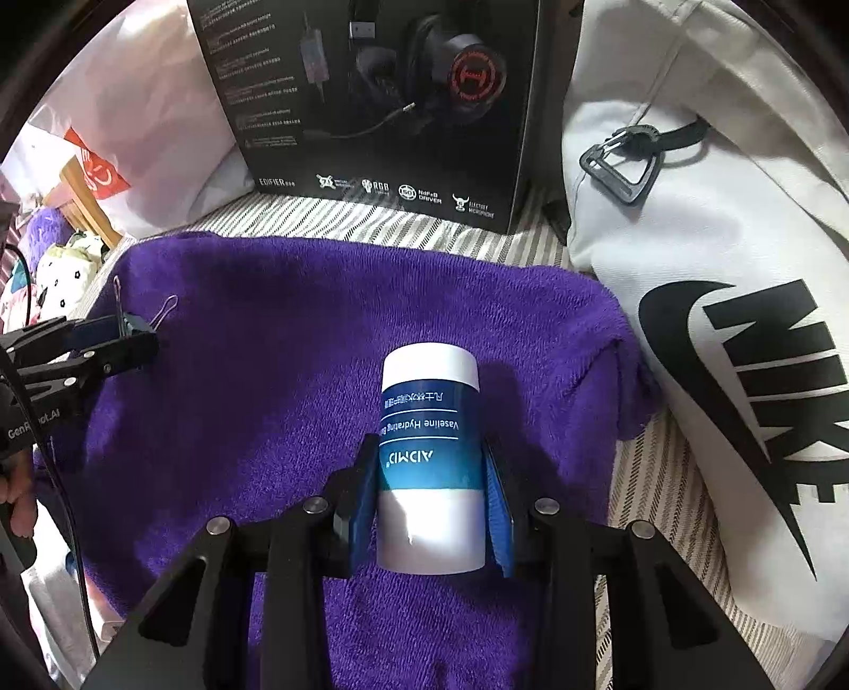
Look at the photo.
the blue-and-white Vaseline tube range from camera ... 8.8cm.
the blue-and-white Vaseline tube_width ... 3.3cm.
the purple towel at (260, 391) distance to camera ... 14.2cm.
